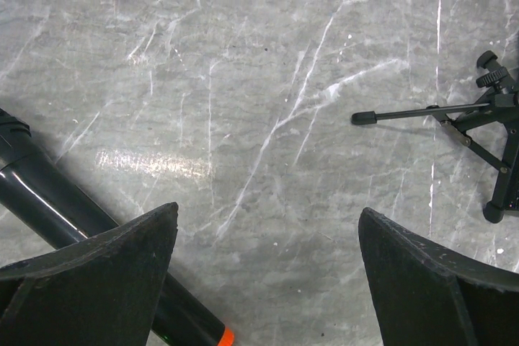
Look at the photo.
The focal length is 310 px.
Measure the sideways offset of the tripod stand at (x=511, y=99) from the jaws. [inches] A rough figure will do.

right by 7

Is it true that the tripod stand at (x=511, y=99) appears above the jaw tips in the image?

yes

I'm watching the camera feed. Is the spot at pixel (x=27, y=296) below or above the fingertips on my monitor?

below

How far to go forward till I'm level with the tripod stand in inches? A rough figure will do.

4

